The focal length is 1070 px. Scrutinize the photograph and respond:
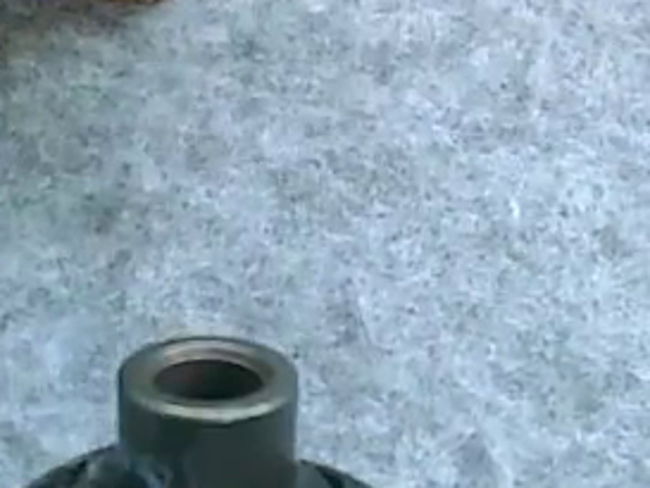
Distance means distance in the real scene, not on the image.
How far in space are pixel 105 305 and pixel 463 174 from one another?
2.49 inches

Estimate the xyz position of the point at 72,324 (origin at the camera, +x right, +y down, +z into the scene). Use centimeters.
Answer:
(-4.1, 1.3, 17.3)

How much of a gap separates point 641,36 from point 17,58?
111mm

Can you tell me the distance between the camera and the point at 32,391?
6.65 inches

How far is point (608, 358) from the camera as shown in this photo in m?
0.168

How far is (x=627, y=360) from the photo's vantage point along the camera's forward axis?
0.551ft

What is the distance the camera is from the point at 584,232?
177 millimetres

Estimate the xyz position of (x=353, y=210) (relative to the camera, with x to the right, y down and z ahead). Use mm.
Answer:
(5, -6, 180)

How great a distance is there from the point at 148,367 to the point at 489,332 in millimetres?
77

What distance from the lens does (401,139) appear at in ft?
0.607

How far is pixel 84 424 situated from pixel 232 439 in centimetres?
7.1

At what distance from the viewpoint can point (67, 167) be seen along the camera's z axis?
7.29 inches

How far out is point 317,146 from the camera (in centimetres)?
18.5

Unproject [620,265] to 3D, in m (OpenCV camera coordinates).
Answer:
(0.048, 0.004, 0.175)

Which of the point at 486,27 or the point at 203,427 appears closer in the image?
the point at 203,427

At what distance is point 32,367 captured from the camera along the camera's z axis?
0.171 metres

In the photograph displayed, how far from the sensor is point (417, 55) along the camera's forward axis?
0.192m

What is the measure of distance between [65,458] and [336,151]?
0.221 feet

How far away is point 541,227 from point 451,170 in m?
0.018

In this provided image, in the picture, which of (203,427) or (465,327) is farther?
(465,327)
